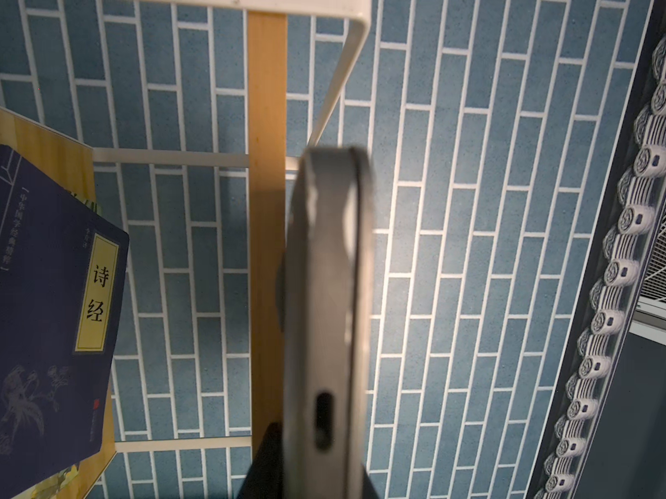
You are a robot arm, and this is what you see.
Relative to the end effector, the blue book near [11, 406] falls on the left.
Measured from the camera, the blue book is sixteen centimetres away.
